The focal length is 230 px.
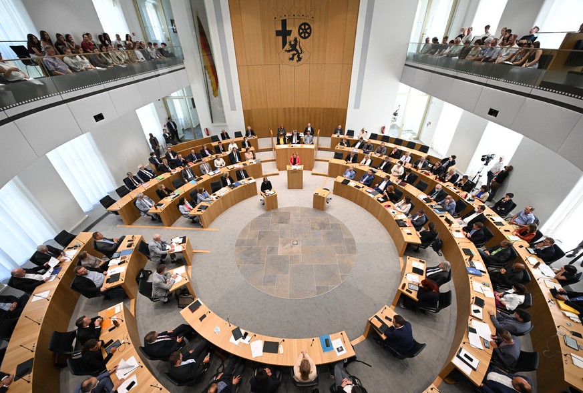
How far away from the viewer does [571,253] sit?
7188 millimetres

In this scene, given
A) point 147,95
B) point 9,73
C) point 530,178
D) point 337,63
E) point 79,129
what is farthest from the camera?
point 337,63

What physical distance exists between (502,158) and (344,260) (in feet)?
25.6

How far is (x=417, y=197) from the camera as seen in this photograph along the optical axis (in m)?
8.37

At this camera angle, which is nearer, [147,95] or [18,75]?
[18,75]

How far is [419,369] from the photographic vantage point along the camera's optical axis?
4.69 metres

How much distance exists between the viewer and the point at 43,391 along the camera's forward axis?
420 cm

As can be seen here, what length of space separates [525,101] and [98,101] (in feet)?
42.3

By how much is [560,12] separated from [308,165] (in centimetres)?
1005

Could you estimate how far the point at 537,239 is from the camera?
6.66 m

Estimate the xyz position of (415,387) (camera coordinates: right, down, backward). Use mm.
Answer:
(2349, 3632, -4426)

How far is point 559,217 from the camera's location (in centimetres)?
744

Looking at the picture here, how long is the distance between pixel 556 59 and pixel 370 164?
6419 millimetres

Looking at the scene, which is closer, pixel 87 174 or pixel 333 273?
pixel 333 273

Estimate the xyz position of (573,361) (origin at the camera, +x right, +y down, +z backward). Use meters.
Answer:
(4.78, 2.80, -3.95)

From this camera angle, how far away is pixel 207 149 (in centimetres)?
1208

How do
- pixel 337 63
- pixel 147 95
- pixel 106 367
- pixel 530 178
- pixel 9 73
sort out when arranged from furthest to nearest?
pixel 337 63, pixel 147 95, pixel 530 178, pixel 9 73, pixel 106 367

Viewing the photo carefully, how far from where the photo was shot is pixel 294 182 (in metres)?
10.6

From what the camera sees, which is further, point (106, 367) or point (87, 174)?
point (87, 174)

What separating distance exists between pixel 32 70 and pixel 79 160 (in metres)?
4.27

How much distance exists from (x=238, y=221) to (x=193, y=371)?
5.17m

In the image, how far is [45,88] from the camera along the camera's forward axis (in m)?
5.96

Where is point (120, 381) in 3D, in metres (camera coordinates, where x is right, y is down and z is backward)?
(-2.91, 3.16, -3.97)
